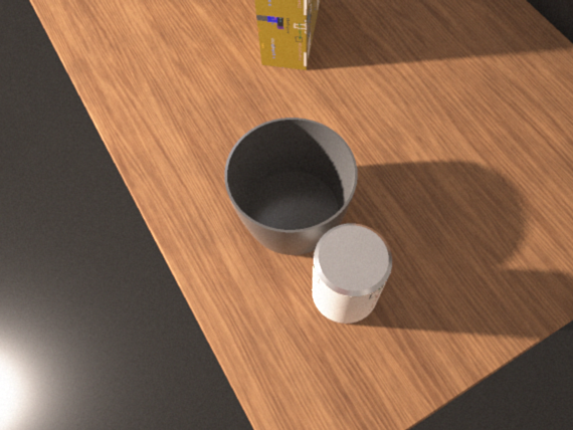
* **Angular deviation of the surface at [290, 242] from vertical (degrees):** 7°
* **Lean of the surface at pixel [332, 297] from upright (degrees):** 0°
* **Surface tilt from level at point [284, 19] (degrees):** 90°
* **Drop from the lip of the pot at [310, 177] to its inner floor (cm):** 9.0 centimeters
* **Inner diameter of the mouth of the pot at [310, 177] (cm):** 13.4 centimeters
